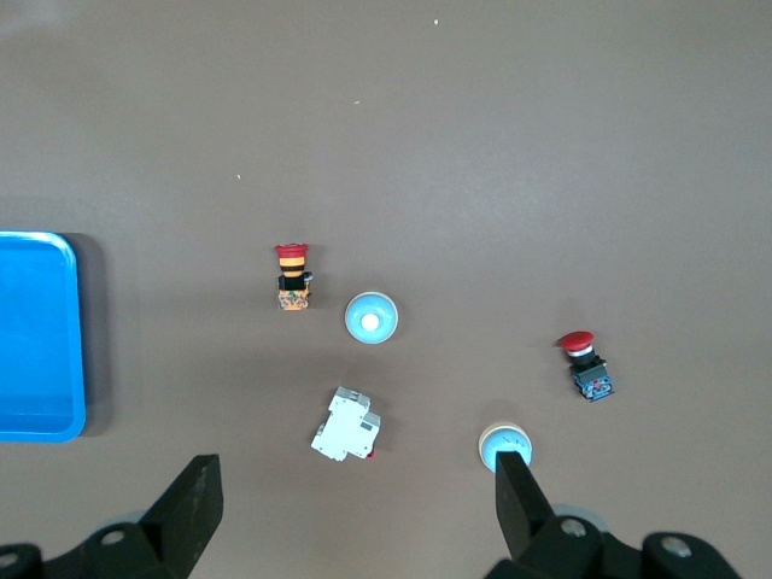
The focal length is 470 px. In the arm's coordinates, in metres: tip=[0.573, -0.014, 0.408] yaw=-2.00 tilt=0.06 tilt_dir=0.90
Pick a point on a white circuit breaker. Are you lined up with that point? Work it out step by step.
White circuit breaker: at (350, 431)
Going straight down, the gripper lands at: (396, 307)
Gap right in the picture ~ -0.056 m
Gap up in the picture ~ -0.147 m
Picture right, in the arm's axes = (cos(yaw), sin(yaw)) = (cos(-2.00), sin(-2.00)) = (-0.416, -0.909)
Picture up, in the arm's axes = (-sin(yaw), cos(yaw)) = (0.909, -0.416)
Move = gap right * picture right + gap up * picture up = -0.056 * (-0.416, -0.909) + (-0.147) * (0.909, -0.416) = (-0.110, 0.112) m
Target = tip + move = (0.573, -0.014) + (-0.110, 0.112) = (0.463, 0.098) m
Length of the move = sqrt((-0.110)**2 + 0.112**2) = 0.157 m
Lined up (within 0.02 m)? 0.157 >= 0.02, so no
